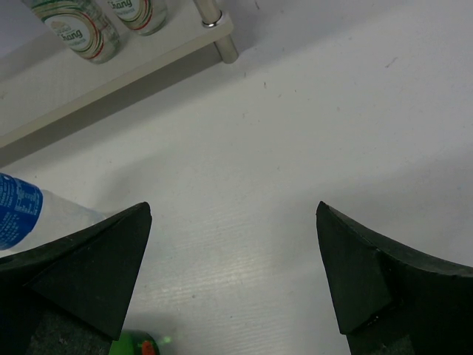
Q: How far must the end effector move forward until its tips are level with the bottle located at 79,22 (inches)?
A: 10.8 inches.
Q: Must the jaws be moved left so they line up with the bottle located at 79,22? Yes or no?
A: Yes.
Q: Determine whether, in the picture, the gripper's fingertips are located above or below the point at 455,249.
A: Above.
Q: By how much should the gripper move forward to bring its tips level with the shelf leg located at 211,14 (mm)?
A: 287 millimetres.
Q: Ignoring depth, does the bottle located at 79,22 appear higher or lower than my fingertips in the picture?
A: Higher.
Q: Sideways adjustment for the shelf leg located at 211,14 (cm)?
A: Left: 3.5 centimetres.
